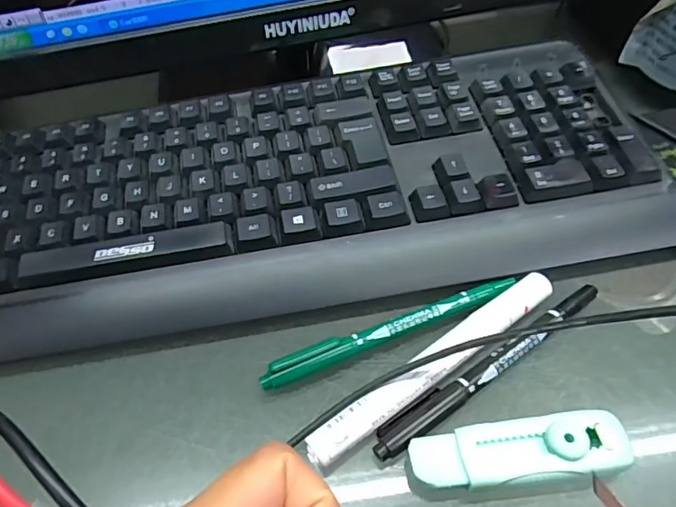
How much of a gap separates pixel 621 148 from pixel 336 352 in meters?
0.196

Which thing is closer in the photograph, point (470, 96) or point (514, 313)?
point (514, 313)

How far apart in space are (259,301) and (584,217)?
18.0cm

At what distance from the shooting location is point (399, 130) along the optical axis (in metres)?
0.303

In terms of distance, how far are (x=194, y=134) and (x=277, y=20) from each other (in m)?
0.086

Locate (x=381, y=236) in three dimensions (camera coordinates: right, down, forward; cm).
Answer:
(2.3, -0.9, 27.4)

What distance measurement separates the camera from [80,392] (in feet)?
0.795

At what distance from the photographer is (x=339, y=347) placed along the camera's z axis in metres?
0.245

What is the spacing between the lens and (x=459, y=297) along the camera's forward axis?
0.862ft

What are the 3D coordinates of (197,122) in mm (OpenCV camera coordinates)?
(-88, -82, 308)

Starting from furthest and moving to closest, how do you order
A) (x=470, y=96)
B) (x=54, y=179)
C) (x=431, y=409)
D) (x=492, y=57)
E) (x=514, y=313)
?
(x=492, y=57), (x=470, y=96), (x=54, y=179), (x=514, y=313), (x=431, y=409)

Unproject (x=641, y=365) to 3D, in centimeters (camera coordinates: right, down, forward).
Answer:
(14.1, 5.2, 24.8)

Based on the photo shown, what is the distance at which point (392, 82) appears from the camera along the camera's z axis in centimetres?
32.3

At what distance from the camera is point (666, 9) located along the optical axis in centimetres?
33.3

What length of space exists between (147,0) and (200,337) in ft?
0.652

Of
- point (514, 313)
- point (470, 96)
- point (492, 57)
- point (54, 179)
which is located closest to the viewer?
point (514, 313)

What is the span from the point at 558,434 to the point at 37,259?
0.262 metres

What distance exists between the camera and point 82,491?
0.692 feet

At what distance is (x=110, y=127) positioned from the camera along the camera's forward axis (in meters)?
0.314

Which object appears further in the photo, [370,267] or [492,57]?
[492,57]

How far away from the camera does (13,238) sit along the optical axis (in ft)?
0.860

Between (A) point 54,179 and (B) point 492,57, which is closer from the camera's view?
(A) point 54,179

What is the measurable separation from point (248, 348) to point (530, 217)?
0.167 meters
